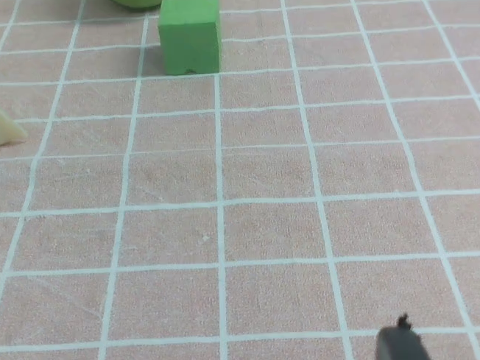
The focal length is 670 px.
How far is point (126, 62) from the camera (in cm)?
42.9
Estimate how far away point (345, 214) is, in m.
0.315
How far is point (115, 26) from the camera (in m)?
0.464
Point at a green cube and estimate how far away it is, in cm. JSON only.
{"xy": [191, 34], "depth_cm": 39.7}
